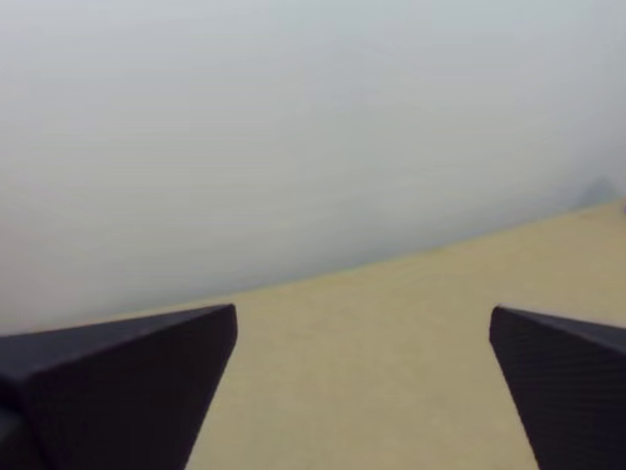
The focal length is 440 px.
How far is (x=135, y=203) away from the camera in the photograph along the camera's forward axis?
55.1 centimetres

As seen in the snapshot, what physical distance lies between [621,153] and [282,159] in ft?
2.602

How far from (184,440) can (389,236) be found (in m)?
0.609

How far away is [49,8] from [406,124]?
0.556m

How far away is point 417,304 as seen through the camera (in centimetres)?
44.6

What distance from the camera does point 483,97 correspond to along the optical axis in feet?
2.191

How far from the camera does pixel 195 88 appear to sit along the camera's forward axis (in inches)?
21.25

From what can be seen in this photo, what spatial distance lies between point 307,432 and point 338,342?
0.123 m

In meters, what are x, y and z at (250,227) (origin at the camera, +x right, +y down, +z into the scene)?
(-0.088, -0.010, 0.604)

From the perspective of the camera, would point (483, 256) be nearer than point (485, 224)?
Yes

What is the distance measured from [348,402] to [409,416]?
0.049 meters

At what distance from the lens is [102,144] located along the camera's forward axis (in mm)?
521

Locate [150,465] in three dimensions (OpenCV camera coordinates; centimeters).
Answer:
(-3.2, 4.4, 7.0)

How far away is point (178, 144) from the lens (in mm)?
551

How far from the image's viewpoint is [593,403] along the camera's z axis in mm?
60

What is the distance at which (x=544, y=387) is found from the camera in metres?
0.077

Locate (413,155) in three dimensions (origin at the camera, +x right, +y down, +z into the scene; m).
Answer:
(0.155, -0.123, 0.654)

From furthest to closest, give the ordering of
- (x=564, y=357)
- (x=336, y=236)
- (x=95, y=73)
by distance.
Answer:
(x=336, y=236)
(x=95, y=73)
(x=564, y=357)

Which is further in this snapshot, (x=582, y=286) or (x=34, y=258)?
(x=34, y=258)

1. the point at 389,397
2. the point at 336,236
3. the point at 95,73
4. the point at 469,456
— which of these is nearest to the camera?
the point at 469,456

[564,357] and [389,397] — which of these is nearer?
[564,357]

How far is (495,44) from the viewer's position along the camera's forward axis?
0.652m

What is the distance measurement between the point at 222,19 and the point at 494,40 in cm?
45.5
